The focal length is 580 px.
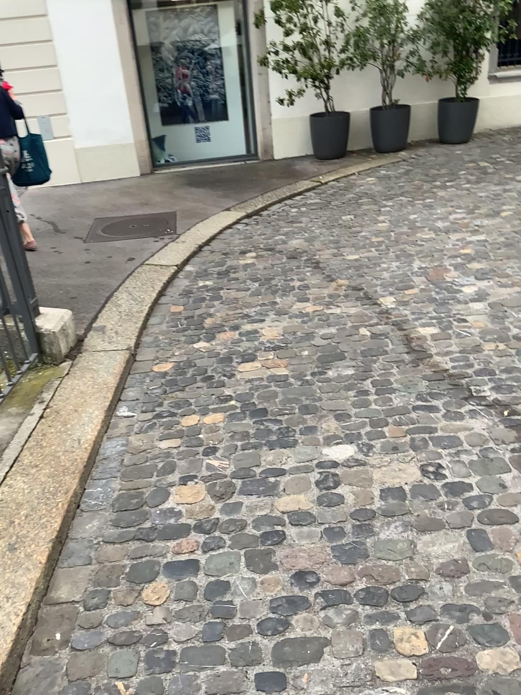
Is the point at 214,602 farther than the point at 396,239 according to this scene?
No

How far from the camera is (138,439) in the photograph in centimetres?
258

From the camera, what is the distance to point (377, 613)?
1670 millimetres

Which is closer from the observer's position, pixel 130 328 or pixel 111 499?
pixel 111 499

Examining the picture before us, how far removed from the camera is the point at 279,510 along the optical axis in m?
2.09

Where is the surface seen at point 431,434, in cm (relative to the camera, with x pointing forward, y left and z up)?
(239, -71, -39)

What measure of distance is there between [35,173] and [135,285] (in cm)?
134

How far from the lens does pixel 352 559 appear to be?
1.86 meters

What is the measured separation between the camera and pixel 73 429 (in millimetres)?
2594

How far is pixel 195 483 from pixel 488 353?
1.69 meters

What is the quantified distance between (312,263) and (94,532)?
2877mm

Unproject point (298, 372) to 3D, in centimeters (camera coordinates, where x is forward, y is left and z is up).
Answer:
(296, -20, -16)

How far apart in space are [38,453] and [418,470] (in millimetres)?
1555

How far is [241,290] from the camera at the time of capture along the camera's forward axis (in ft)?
13.4

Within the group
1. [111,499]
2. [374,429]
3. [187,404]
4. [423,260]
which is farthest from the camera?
[423,260]

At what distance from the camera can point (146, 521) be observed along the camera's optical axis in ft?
6.91

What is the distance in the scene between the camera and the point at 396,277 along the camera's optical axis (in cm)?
398

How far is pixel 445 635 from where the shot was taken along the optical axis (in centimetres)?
159

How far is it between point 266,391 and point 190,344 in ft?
2.40

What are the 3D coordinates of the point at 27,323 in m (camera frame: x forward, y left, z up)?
(3.00, 1.21, 0.09)

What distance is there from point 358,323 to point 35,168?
6.45 feet

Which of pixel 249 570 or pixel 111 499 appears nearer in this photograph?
pixel 249 570

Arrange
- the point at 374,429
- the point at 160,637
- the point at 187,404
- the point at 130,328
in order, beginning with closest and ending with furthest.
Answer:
the point at 160,637
the point at 374,429
the point at 187,404
the point at 130,328
